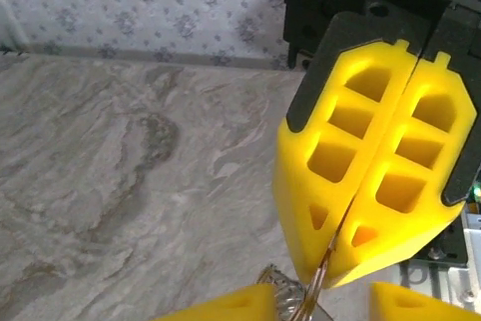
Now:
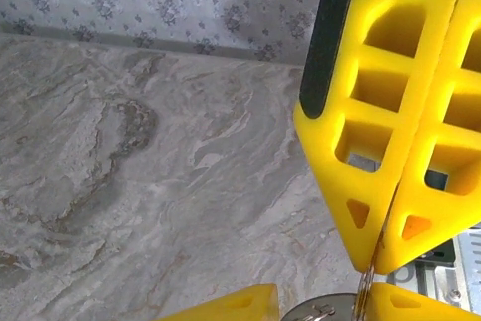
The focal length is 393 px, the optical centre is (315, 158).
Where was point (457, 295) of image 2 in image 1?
[470, 295]
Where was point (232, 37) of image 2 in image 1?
[247, 48]
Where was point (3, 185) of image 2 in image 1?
[39, 199]
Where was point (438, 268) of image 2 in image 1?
[451, 269]
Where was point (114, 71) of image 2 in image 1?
[136, 86]
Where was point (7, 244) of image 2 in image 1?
[45, 254]
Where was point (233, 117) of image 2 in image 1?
[249, 127]
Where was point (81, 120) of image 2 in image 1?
[107, 135]
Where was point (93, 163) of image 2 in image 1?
[120, 176]
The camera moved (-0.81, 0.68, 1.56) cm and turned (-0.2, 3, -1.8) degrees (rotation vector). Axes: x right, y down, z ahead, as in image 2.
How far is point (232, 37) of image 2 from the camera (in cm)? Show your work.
In image 1: (247, 48)
Lens distortion: small
Corrected for the turn = (247, 48) rotated by (0.2, -3, 1.8) degrees = (229, 43)
Parallax in y = 43 - 37 = 6 px, too small to triangulate
Depth ≈ 70.5 cm
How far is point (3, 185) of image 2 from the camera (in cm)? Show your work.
In image 1: (39, 199)
Lens distortion: small
Corrected for the turn = (39, 199) rotated by (0.2, -3, 1.8) degrees = (6, 190)
Parallax in y = 190 - 185 = 5 px, too small to triangulate
Depth ≈ 42.8 cm
